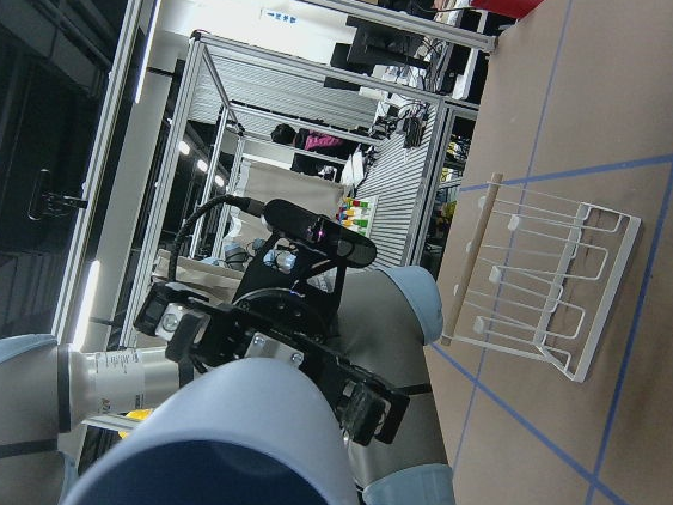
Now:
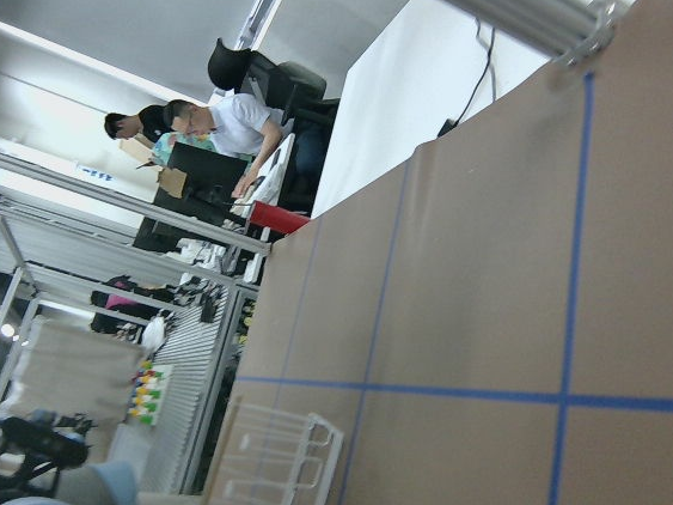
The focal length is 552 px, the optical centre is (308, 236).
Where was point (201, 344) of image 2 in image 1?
[408, 169]
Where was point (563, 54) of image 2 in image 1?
out of view
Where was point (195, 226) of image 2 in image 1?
[405, 22]
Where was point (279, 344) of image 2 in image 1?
[519, 141]
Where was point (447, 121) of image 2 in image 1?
out of view
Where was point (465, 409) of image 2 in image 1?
out of view
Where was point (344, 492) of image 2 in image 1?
[646, 284]
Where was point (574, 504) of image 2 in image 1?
out of view
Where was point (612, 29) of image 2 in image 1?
out of view
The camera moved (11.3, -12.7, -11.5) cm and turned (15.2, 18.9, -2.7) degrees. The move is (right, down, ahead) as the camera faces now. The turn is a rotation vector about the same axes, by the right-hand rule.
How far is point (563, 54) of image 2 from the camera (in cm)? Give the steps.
In image 1: out of view, so can't triangulate
Depth ≈ 63.1 cm
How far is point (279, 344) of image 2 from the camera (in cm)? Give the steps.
In image 1: (519, 141)
Lens distortion: small
Corrected for the turn = (519, 141) rotated by (-15.2, -18.9, 2.7) degrees = (326, 296)
Disparity in y = 296 - 344 = -48 px
Pixels from centre = 296 - 236 = 60 px
Depth = (focal length × move down - pixels from centre × move ahead) / disparity = (552 × (-12.7) - 60 × (-11.5)) / (-48) = (-7010.4 - (-690)) / (-48) = -6320.4 / (-48) = 131.7 cm
